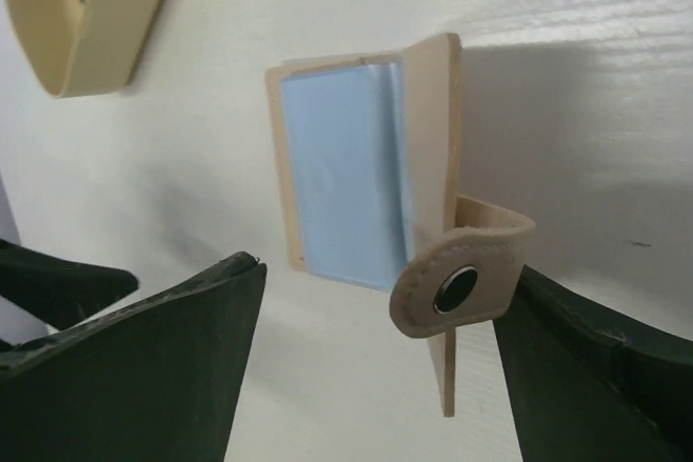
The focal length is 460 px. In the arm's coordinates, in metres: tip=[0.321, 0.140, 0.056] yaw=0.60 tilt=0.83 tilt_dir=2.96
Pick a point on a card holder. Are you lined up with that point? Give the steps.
Card holder: at (385, 231)
Where the gripper would land if it went straight down: (451, 220)
Gap right in the picture ≈ -0.033 m
Gap up in the picture ≈ -0.013 m
Picture right, in the arm's axes = (cos(yaw), sin(yaw)) = (cos(0.60), sin(0.60)) = (0.825, 0.565)
Picture up, in the arm's axes = (-sin(yaw), cos(yaw)) = (-0.565, 0.825)
Move = gap right × picture right + gap up × picture up = -0.033 × (0.825, 0.565) + (-0.013) × (-0.565, 0.825) = (-0.020, -0.029) m
New position = tip + move = (0.321, 0.140) + (-0.020, -0.029) = (0.301, 0.111) m
Distance to move = √((-0.020)² + (-0.029)²) = 0.035 m
Lined up (within 0.02 m)? 0.035 ≥ 0.02, so no
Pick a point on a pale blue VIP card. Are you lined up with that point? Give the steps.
Pale blue VIP card: at (342, 103)
Where the gripper would land if it went straight down: (451, 220)
Gap right in the picture ≈ -0.059 m
Gap up in the picture ≈ 0.043 m
Picture right, in the arm's axes = (cos(yaw), sin(yaw)) = (cos(0.60), sin(0.60)) = (0.825, 0.565)
Picture up, in the arm's axes = (-sin(yaw), cos(yaw)) = (-0.565, 0.825)
Move = gap right × picture right + gap up × picture up = -0.059 × (0.825, 0.565) + 0.043 × (-0.565, 0.825) = (-0.073, 0.002) m
New position = tip + move = (0.321, 0.140) + (-0.073, 0.002) = (0.248, 0.142) m
Distance to move = √((-0.073)² + 0.002²) = 0.073 m
Lined up (within 0.02 m)? 0.073 ≥ 0.02, so no
